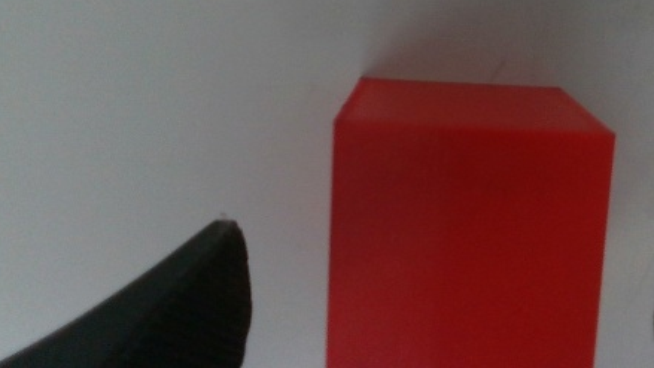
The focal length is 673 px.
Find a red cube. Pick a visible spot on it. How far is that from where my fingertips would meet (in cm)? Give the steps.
Where the fingertips would meet: pixel (453, 278), depth ≈ 11.9 cm
Red cube: pixel (470, 227), depth ≈ 11.9 cm
Forward = object depth - fingertip depth = 11.9 - 11.9 = 0.0 cm
Right of the fingertips ≈ 0.3 cm
Down from the fingertips ≈ -0.9 cm
Straight-line distance = √(forward² + right² + down²) = √(0.0² + 0.3² + (-0.9)²) = 0.9 cm
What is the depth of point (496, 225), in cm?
12.0
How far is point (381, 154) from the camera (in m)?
0.117
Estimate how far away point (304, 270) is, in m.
0.174
